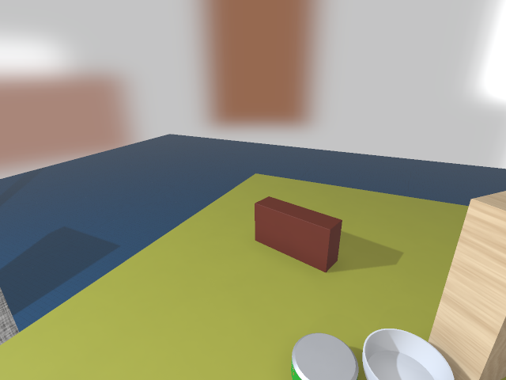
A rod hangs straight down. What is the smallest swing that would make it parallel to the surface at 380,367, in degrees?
90
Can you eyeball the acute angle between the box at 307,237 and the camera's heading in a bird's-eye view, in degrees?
49
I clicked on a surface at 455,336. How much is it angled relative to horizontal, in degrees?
90
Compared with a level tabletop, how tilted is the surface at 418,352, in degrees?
76
